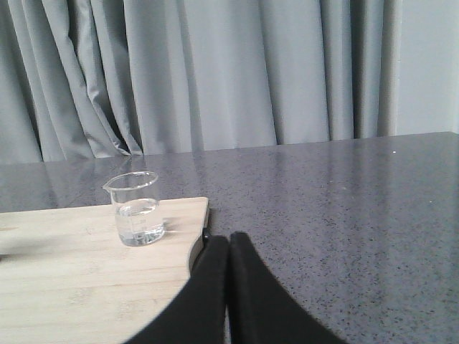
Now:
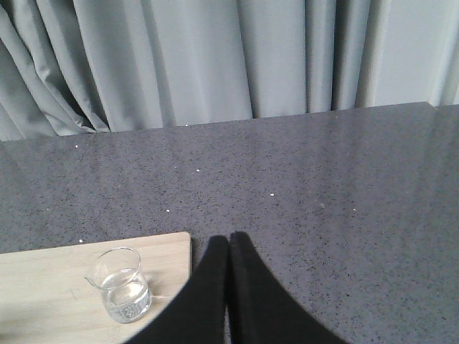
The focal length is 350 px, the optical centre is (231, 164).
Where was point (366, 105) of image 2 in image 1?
[389, 134]
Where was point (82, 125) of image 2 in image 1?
[119, 146]
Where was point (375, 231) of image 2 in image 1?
[400, 202]
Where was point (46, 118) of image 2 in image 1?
[88, 142]
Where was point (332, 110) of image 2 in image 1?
[355, 138]
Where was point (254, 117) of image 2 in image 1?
[278, 143]
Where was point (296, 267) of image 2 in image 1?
[315, 223]
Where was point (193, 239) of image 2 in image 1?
[211, 208]
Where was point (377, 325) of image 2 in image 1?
[405, 258]
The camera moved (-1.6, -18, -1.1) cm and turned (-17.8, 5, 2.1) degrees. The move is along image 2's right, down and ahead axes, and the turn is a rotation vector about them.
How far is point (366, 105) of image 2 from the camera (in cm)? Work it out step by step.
Same point in image 1: (389, 134)
Lens distortion: small
Corrected for the turn = (389, 134) rotated by (17.8, -5, -2.1) degrees = (361, 15)
Disparity in y = 15 - 105 = -90 px
Pixels from centre = 15 - 164 = -149 px
Depth = (focal length * move down - pixels from centre * move ahead) / disparity = (350 * (-18) - (-149) * (-1.1)) / (-90) = (-6300 - 163.9) / (-90) = -6463.9 / (-90) = 71.8 cm
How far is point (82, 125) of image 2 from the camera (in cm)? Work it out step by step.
Same point in image 1: (119, 146)
Lens distortion: small
Corrected for the turn = (119, 146) rotated by (17.8, -5, -2.1) degrees = (72, 34)
Disparity in y = 34 - 125 = -91 px
Pixels from centre = 34 - 164 = -130 px
Depth = (focal length * move down - pixels from centre * move ahead) / disparity = (350 * (-18) - (-130) * (-1.1)) / (-91) = (-6300 - 143) / (-91) = -6443 / (-91) = 70.8 cm
